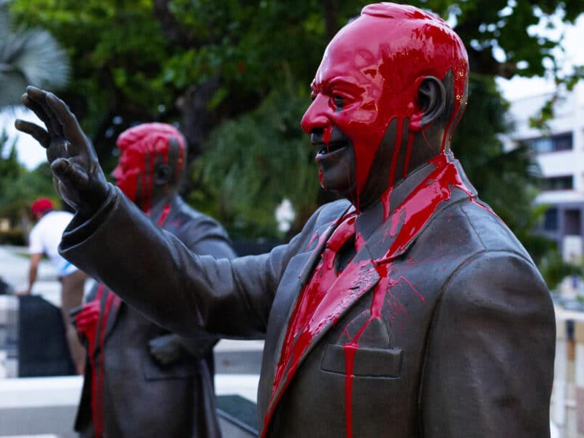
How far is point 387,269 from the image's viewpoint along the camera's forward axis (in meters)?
1.53

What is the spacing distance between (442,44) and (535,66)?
27.3 feet

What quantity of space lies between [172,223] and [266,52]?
261 inches

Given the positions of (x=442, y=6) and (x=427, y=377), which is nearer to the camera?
(x=427, y=377)

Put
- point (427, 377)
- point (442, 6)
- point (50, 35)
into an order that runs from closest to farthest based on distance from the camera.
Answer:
point (427, 377), point (442, 6), point (50, 35)

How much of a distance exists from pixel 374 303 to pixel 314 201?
7.80 m

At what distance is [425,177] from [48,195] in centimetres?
4407

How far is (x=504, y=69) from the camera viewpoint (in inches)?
376

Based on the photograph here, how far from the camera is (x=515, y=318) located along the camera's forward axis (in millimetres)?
1399

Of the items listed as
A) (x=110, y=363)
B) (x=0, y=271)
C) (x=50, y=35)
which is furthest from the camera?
(x=0, y=271)

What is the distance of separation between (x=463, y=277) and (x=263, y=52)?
879 centimetres

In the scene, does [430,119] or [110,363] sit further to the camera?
[110,363]

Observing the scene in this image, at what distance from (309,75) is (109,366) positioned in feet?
23.0

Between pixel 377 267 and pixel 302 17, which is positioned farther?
pixel 302 17

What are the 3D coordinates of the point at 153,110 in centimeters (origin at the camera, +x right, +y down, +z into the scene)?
(-268, -210, 1719)

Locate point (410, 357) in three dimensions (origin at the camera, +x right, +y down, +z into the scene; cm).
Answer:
(19, 23, 146)

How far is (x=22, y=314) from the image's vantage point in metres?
7.60

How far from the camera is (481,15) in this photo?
8.99 metres

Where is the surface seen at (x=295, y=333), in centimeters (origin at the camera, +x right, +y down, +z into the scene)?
(1, 21, 165)

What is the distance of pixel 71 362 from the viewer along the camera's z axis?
750 cm

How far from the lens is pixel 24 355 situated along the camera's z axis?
7.42 m

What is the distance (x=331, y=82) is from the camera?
1639 mm

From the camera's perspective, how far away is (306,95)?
10636mm
